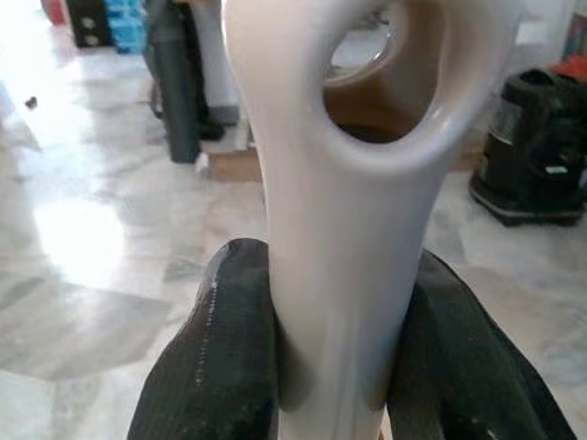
Operator: From the camera's point of view, is the spot at pixel (15, 429) or the spot at pixel (240, 346) farther away?
Robot: The spot at pixel (15, 429)
Operator: What is the true 3D distance from the spot at pixel (396, 116) to the spot at pixel (15, 429)?
Robot: 1.139 meters
Operator: Pick the nearer of the spot at pixel (145, 338) and the spot at pixel (312, 205).
Robot: The spot at pixel (312, 205)
Operator: Distance of the spot at pixel (44, 361) from the lens?
Robot: 1.113 meters
Operator: The spot at pixel (101, 358) and the spot at pixel (312, 205): distance?
Robot: 1.182 meters
Operator: The spot at pixel (101, 358) vs the spot at pixel (396, 116), which is nearer the lens?
Robot: The spot at pixel (396, 116)
